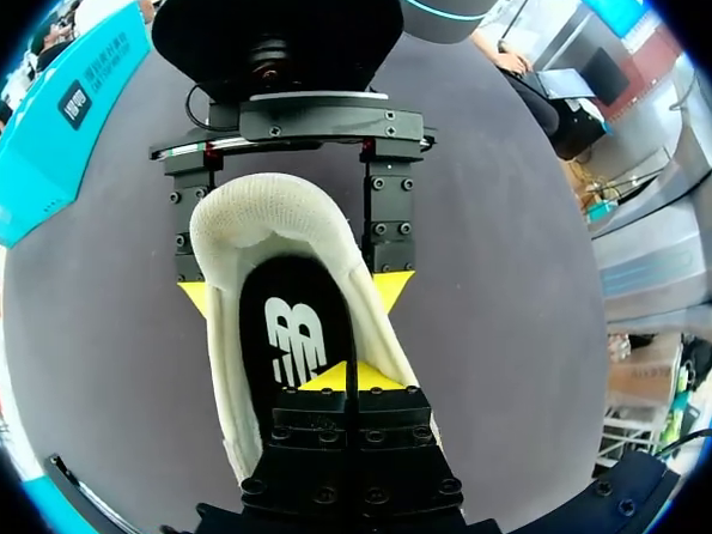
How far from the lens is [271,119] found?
8.1 cm

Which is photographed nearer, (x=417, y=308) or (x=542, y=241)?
(x=417, y=308)

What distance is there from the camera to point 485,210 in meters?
0.21

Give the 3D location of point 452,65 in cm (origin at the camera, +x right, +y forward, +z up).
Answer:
(14.9, 27.3, 30.6)

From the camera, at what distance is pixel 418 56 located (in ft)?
0.86

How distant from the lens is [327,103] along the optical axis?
8.3 cm

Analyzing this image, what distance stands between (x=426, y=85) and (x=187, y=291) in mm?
322

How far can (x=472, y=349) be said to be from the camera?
17.7 cm

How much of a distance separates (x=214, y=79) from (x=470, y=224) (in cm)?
20.8

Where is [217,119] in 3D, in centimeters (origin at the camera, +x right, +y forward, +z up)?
(-6.2, 8.7, 6.6)

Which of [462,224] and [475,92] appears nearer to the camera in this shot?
[462,224]

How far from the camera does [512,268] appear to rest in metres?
0.20

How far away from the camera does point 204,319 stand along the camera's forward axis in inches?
6.00

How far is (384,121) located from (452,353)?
162 millimetres

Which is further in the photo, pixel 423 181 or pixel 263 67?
pixel 423 181

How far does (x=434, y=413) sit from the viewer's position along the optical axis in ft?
0.53

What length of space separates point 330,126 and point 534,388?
10.44 inches
